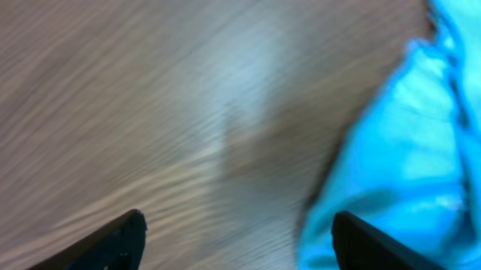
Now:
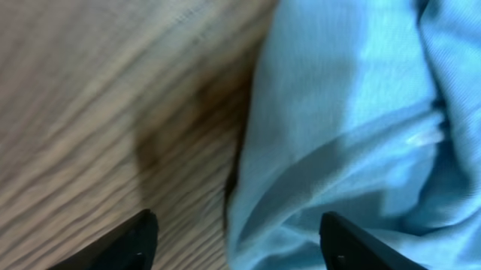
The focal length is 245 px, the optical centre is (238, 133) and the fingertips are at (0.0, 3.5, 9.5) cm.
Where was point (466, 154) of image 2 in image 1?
[477, 222]
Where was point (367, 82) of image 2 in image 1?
[417, 158]
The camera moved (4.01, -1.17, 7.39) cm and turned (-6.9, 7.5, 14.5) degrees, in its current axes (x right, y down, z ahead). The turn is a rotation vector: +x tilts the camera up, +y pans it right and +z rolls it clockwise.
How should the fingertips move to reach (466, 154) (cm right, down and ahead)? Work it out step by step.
In image 1: (477, 222)
Lens distortion: small
Without the rotation = (477, 222) rotated by (6.9, -7.5, -14.5) degrees = (426, 132)
Shift in x = 426 - 466 = -40 px
Pixels from centre = 426 - 238 = 188 px
Depth = (focal length · move right - pixels from centre · move ahead) / shift = (245 · 4.01 - 188 · 7.39) / (-40) = (982.45 - 1389.32) / (-40) = -406.87 / (-40) = 10.2 cm
Right of the camera = (x - centre x) · depth / focal length = (466 - 238) · 10.2 / 245 = 9.5 cm
Down from the camera = (y - centre y) · depth / focal length = (154 - 133) · 10.2 / 245 = 0.9 cm
Offset = (right, down, depth) - fingertips = (9.5, 0.9, 10.2) - (0.0, 3.5, 9.5) = (9.5, -2.6, 0.7) cm
Would closing now pinch that exact spot? no
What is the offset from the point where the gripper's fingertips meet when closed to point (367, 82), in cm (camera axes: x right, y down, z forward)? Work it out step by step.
In image 1: (417, 158)
Lens distortion: small
Without the rotation = (417, 158) rotated by (6.9, -7.5, -14.5) degrees = (370, 90)
Shift in y = 90 - 82 = 8 px, too small to triangulate
Depth by eye ≈ 10.3 cm
Right of the camera = (x - centre x) · depth / focal length = (367 - 238) · 10.3 / 245 = 5.4 cm
Down from the camera = (y - centre y) · depth / focal length = (82 - 133) · 10.3 / 245 = -2.1 cm
Offset = (right, down, depth) - fingertips = (5.4, -2.1, 10.3) - (0.0, 3.5, 9.5) = (5.4, -5.6, 0.8) cm
Would closing now pinch that exact spot? no
